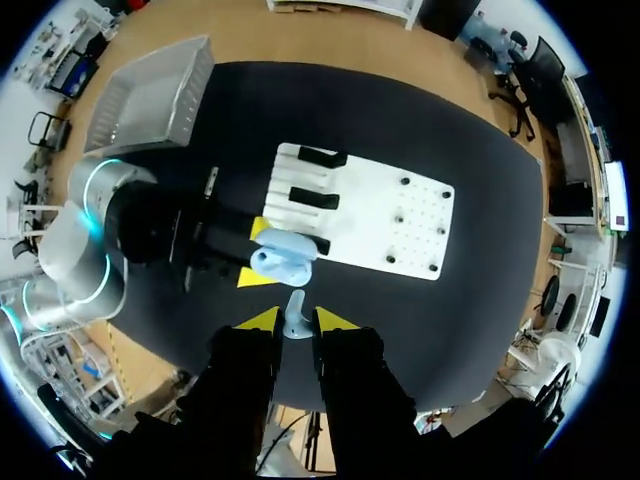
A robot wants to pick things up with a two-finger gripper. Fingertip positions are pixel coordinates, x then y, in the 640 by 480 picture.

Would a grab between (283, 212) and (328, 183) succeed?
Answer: No

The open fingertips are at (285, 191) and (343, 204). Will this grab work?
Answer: Yes

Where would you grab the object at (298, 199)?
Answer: [[282, 198], [345, 201]]

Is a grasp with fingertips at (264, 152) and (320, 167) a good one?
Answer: No

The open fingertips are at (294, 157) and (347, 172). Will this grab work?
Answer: Yes

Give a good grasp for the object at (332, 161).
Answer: [[318, 173], [325, 148]]

